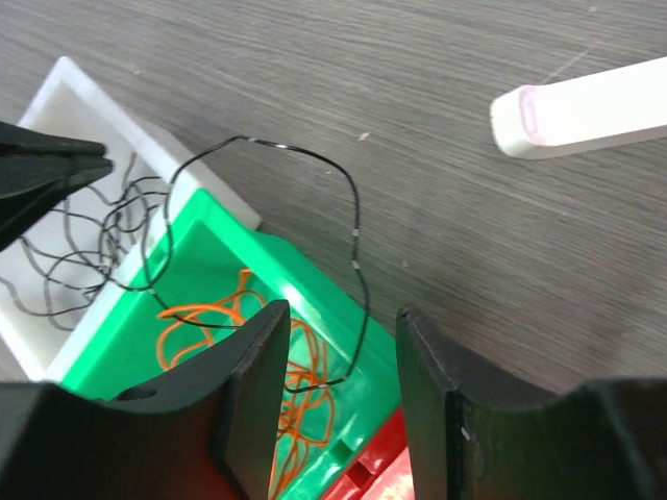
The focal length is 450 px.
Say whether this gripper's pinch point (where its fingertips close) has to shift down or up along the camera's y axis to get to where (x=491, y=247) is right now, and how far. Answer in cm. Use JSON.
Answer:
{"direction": "up", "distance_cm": 2.1}

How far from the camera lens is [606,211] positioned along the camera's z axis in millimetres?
204

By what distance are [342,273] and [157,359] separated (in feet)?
0.343

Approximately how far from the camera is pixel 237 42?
296 mm

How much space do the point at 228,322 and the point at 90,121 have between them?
0.443 feet

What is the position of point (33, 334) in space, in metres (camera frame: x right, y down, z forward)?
(-0.187, 0.053, 0.285)

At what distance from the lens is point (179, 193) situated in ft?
0.654

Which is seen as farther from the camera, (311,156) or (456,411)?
(311,156)

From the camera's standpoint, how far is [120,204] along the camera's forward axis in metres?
0.306

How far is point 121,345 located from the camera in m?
0.208

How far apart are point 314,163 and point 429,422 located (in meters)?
0.202

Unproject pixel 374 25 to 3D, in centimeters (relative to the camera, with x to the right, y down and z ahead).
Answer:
(2.4, -12.9, 25.9)

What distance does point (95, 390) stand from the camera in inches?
8.44

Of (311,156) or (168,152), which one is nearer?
(168,152)

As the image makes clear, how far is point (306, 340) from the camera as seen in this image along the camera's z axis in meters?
0.233

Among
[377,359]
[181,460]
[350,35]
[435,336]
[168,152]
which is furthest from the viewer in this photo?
[350,35]

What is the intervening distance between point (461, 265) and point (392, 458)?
0.353ft

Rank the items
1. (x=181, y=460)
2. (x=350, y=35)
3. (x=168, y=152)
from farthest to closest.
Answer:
1. (x=350, y=35)
2. (x=168, y=152)
3. (x=181, y=460)

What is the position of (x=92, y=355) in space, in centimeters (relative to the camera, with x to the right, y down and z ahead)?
(-10.9, 4.8, 20.7)

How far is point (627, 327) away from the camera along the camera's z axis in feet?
0.640

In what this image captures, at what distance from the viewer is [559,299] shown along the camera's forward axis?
0.207m

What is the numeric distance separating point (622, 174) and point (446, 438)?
188 mm

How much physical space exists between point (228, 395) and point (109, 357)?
159 mm

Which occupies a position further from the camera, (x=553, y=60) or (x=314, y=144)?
(x=314, y=144)

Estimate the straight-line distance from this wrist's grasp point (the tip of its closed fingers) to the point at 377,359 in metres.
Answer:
0.025

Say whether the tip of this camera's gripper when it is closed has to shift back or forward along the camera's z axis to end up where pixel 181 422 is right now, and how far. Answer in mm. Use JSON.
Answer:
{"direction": "back", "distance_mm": 96}

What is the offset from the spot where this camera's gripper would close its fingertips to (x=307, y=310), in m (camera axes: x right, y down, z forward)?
(-0.011, 0.003, 0.019)
